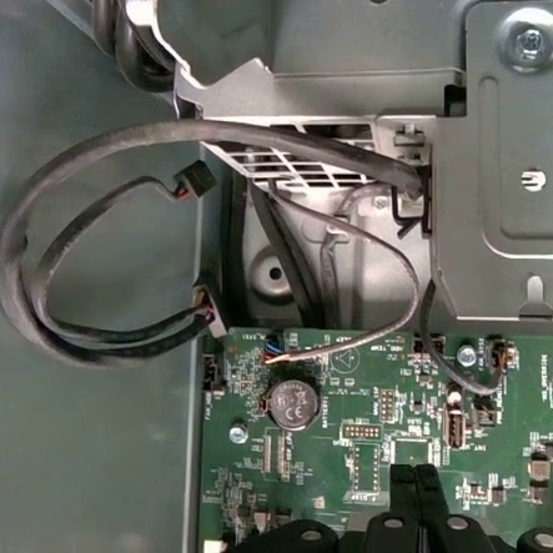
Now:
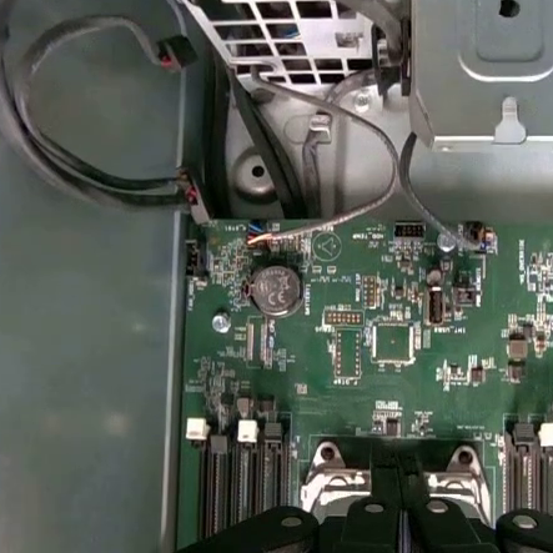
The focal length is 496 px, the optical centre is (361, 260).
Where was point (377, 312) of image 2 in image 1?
[395, 427]
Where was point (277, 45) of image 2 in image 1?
[295, 166]
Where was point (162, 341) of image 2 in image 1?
[180, 457]
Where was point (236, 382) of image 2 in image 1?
[253, 495]
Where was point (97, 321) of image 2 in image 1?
[115, 469]
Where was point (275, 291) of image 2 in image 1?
[292, 406]
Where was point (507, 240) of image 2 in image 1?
[529, 354]
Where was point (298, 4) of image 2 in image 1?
hidden
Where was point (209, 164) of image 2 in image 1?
[226, 266]
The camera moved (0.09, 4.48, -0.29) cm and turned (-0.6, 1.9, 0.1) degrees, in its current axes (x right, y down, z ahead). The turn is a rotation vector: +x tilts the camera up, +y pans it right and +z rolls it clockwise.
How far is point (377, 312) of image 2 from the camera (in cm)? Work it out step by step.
In image 1: (395, 427)
Lens distortion: small
With the camera's turn undone = (395, 427) rotated by (0.6, -1.9, -0.1) degrees = (379, 421)
Parallax in y = 421 - 312 = 109 px
Pixels from centre = 421 - 260 = 161 px
Depth = (focal length * move down - pixels from centre * move ahead) / parallax = (496 * 4.48 - 161 * (-0.29)) / 109 = (2222.08 - (-46.69)) / 109 = 2268.77 / 109 = 20.8 cm
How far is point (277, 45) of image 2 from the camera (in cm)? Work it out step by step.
In image 1: (295, 166)
Lens distortion: small
With the camera's turn undone = (295, 166) rotated by (0.6, -1.9, -0.1) degrees = (278, 160)
Parallax in y = 160 - 45 = 115 px
Pixels from centre = 160 - 260 = -100 px
Depth = (focal length * move down - pixels from centre * move ahead) / parallax = (496 * 4.48 - (-100) * (-0.29)) / 115 = (2222.08 - 29) / 115 = 2193.08 / 115 = 19.1 cm
